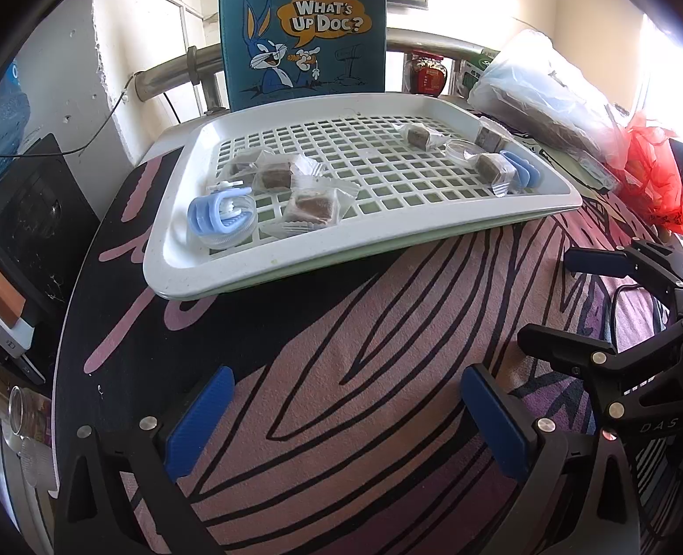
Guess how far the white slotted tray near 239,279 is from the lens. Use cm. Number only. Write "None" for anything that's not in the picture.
10.2
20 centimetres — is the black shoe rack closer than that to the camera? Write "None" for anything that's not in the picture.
None
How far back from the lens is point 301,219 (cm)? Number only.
13.4
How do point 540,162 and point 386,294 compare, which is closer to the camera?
point 386,294
